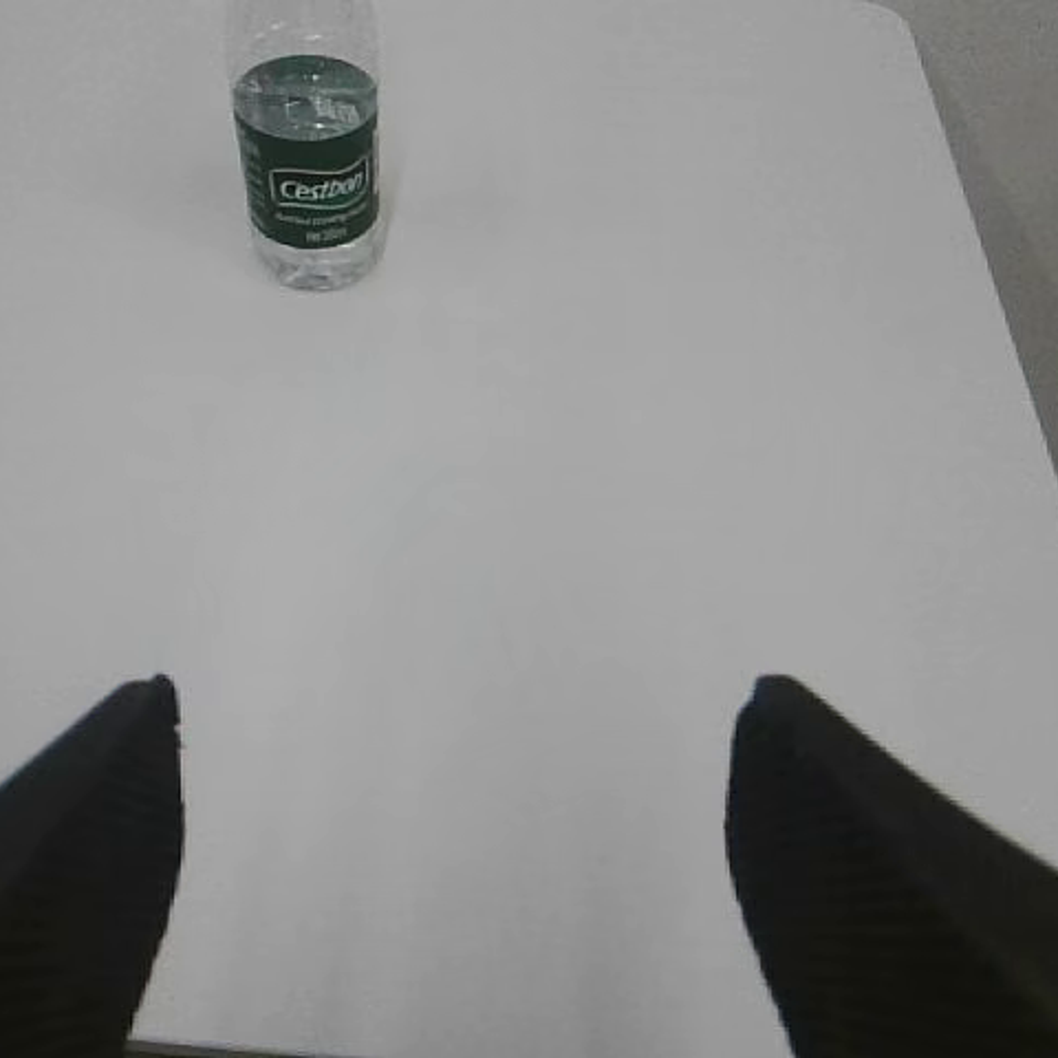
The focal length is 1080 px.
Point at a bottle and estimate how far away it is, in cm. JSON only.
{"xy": [303, 56], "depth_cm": 40.3}
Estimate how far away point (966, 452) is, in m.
0.44
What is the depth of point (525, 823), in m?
0.34
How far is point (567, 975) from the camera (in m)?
0.31
